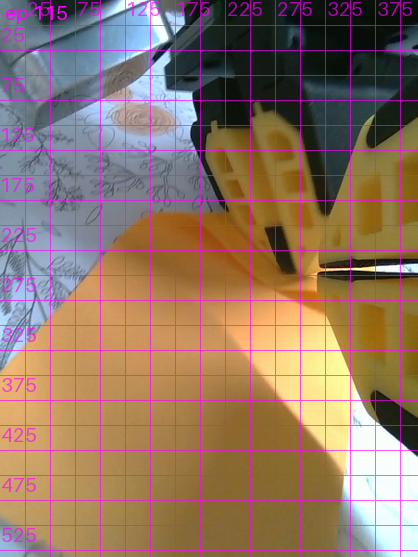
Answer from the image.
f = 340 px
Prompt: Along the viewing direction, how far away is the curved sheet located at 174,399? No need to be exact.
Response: About 10 centimetres.

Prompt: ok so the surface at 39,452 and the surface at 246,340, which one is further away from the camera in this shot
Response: The surface at 246,340.

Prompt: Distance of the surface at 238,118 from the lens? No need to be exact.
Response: About 12 centimetres.

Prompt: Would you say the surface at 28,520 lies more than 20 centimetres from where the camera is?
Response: No.

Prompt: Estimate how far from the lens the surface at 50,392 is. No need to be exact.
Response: About 10 centimetres.

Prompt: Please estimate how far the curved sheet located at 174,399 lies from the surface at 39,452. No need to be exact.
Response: About 4 centimetres.

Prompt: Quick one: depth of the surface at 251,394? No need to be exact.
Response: About 10 centimetres.

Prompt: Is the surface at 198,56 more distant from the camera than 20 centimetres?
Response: No.

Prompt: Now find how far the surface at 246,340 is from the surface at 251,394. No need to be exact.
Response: About 2 centimetres.

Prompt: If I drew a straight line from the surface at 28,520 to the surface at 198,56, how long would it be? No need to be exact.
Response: About 14 centimetres.

